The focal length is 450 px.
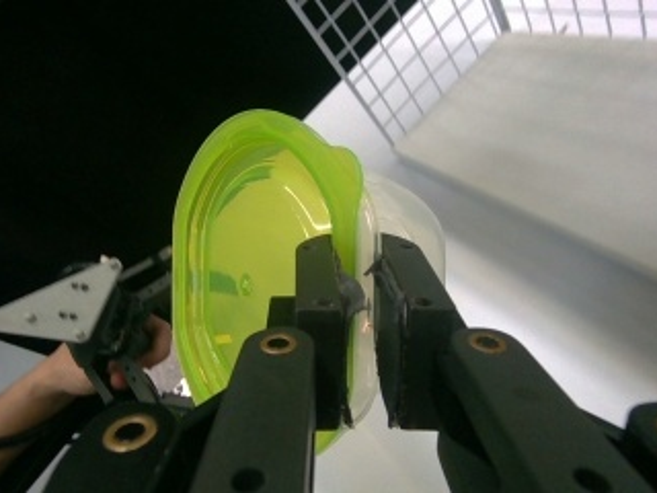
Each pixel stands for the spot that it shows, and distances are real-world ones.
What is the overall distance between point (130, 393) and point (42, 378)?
4.68 inches

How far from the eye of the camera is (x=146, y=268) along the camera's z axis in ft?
1.198

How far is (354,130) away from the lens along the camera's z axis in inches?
19.52

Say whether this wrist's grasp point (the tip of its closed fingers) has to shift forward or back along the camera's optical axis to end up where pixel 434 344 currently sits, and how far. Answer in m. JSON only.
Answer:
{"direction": "back", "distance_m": 0.031}

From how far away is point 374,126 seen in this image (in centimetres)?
47.8

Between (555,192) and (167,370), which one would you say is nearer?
(555,192)

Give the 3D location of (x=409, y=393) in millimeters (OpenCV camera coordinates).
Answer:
(15, 27, 83)

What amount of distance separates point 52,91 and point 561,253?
1.075 metres

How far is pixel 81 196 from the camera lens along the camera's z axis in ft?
3.576

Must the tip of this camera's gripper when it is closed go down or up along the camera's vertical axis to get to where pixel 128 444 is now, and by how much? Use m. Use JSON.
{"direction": "down", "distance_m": 0.019}

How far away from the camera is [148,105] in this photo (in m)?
1.068

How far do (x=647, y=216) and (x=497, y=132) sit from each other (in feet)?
0.430

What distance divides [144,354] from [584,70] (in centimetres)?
40.2

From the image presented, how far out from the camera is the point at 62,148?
102.4 centimetres

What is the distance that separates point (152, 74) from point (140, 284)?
846 mm

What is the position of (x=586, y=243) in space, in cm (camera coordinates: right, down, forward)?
(15.2, -0.2, 26.7)

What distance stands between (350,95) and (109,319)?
0.371m

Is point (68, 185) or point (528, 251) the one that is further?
point (68, 185)

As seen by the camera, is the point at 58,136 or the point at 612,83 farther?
the point at 58,136

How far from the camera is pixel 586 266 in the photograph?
268 mm

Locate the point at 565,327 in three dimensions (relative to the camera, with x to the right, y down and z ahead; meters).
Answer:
(0.134, 0.046, 0.256)

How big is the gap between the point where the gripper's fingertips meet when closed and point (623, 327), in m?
0.200

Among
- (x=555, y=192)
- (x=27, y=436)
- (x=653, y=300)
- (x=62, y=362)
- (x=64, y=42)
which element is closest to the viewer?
(x=653, y=300)

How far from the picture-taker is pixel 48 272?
1143mm

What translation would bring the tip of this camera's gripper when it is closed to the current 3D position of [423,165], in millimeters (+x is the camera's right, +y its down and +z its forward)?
(75, -75, 270)

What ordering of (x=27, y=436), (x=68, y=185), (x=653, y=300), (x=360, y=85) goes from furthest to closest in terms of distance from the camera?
(x=68, y=185) → (x=360, y=85) → (x=27, y=436) → (x=653, y=300)

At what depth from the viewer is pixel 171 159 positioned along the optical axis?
1150 millimetres
